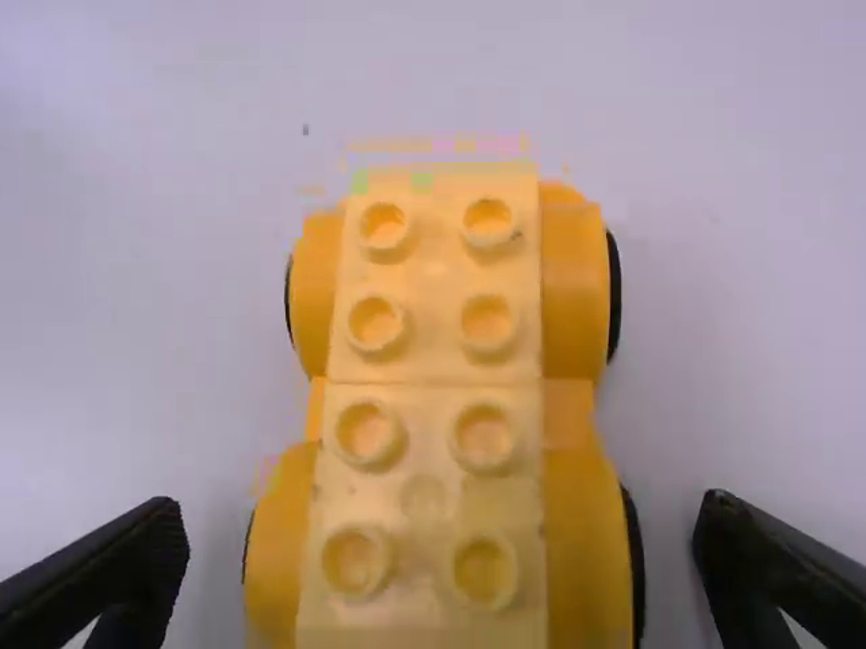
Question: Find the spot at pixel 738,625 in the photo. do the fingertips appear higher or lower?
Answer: higher

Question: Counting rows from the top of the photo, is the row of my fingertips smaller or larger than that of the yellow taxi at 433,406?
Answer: larger

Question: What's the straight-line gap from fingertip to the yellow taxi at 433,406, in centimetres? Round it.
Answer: 3cm

